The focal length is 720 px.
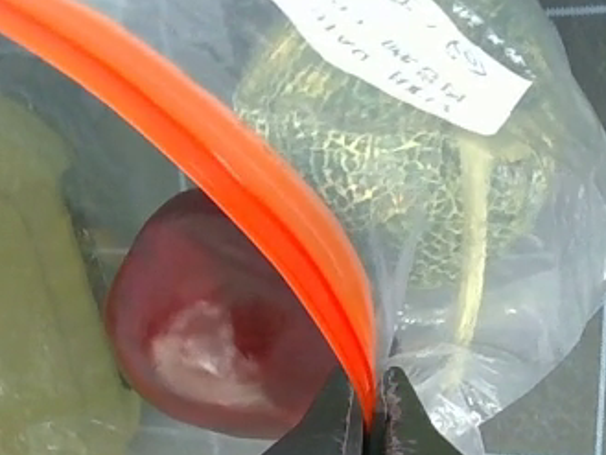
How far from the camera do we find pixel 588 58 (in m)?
0.308

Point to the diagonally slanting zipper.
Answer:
[159, 126]

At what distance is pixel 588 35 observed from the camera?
1.003 ft

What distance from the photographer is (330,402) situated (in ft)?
0.381

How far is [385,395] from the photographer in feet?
0.395

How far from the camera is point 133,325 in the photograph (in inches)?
8.30

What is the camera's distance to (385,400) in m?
0.118

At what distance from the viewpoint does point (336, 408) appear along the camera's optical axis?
0.370 ft

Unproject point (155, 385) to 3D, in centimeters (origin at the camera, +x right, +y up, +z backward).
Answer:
(-4.2, -4.6, -21.0)

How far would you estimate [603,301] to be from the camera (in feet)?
1.056
